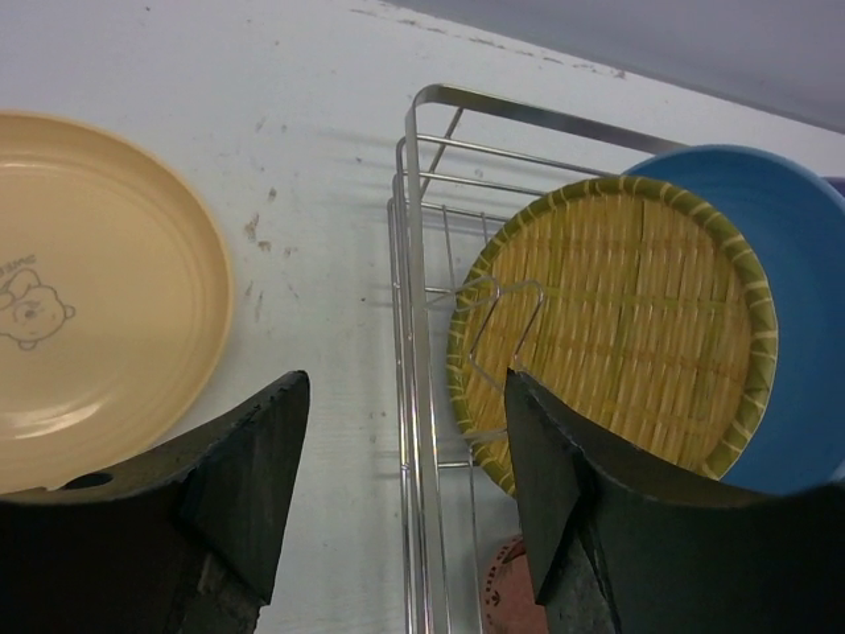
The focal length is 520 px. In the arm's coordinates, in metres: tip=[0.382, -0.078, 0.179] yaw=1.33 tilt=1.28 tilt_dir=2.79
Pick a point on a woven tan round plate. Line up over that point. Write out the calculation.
Woven tan round plate: pixel (652, 333)
Going straight down, the gripper lands at: (309, 475)
Error right in the image: about 0.140 m
Error up in the image: about 0.057 m
Image right, in the arm's axes = (cos(yaw), sin(yaw)) = (cos(1.33), sin(1.33)) = (0.238, 0.971)
Image up, in the arm's axes = (-sin(yaw), cos(yaw)) = (-0.971, 0.238)
Move = error right * image right + error up * image up = 0.140 * (0.238, 0.971) + 0.057 * (-0.971, 0.238) = (-0.022, 0.150) m
Target = tip + move = (0.382, -0.078) + (-0.022, 0.150) = (0.360, 0.072) m
Length of the move = sqrt((-0.022)^2 + 0.150^2) = 0.152 m
Already lined up (within 0.02 m)? 0.152 >= 0.02, so no
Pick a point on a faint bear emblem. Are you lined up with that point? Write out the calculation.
Faint bear emblem: pixel (33, 313)
Going straight down, the gripper lands at: (309, 475)
Error right in the image: about -0.148 m
Error up in the image: about 0.073 m
Image right, in the arm's axes = (cos(yaw), sin(yaw)) = (cos(1.33), sin(1.33)) = (0.238, 0.971)
Image up, in the arm's axes = (-sin(yaw), cos(yaw)) = (-0.971, 0.238)
Move = error right * image right + error up * image up = -0.148 * (0.238, 0.971) + 0.073 * (-0.971, 0.238) = (-0.106, -0.126) m
Target = tip + move = (0.382, -0.078) + (-0.106, -0.126) = (0.276, -0.204) m
Length of the move = sqrt((-0.106)^2 + (-0.126)^2) = 0.165 m
Lined up (within 0.02 m)? 0.165 >= 0.02, so no
